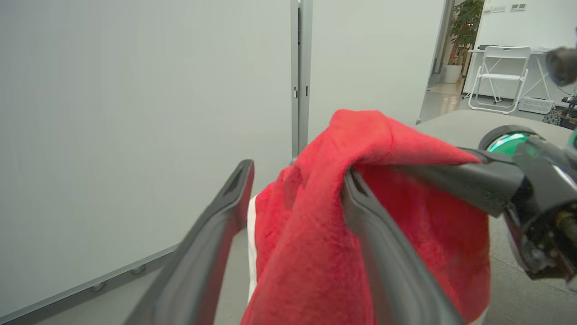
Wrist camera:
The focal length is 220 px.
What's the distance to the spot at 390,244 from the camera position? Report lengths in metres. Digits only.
0.067
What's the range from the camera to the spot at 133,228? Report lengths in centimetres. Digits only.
56.3
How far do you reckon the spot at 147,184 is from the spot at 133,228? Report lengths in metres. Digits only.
0.128
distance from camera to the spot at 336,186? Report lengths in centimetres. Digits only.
9.7
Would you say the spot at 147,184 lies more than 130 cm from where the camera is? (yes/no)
No
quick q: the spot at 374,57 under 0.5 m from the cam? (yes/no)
No
